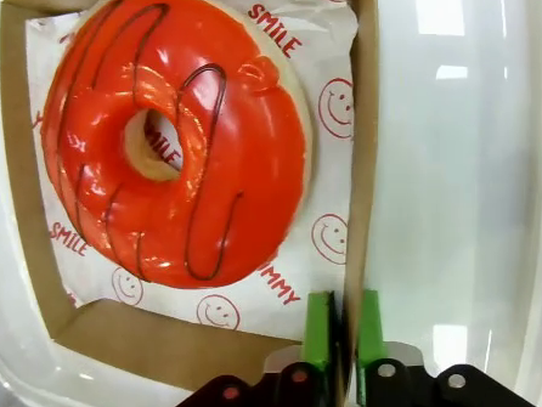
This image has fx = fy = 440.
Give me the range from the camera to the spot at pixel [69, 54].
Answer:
12.2 cm
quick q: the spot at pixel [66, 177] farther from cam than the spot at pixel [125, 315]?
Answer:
no
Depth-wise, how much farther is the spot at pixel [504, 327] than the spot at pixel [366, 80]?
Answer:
2.8 cm
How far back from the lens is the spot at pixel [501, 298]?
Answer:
13.4 cm
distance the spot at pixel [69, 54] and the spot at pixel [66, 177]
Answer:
3.9 cm
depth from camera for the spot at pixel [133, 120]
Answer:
12.8 cm
